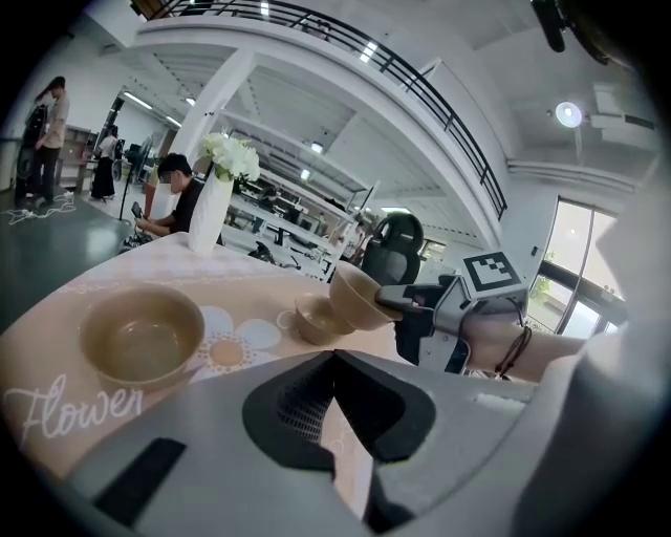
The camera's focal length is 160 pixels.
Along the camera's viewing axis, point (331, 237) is 235.4cm out.
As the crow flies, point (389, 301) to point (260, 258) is 144.7cm.
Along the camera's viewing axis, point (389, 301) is 21.1cm out.
